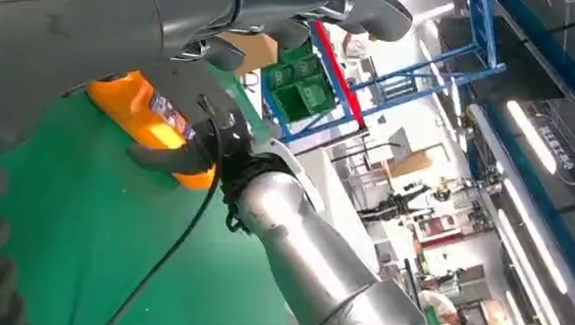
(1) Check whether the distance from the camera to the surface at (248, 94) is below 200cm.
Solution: yes
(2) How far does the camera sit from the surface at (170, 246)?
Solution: 58.5cm
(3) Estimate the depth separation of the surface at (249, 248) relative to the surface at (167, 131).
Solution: 30.0cm
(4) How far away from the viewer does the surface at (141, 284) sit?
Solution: 48.5cm
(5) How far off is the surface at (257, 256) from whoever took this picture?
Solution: 87.1cm
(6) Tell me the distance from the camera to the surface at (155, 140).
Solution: 54.2cm
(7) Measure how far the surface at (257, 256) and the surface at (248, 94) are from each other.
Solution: 47.1cm
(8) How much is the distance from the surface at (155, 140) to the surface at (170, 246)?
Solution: 14.4cm
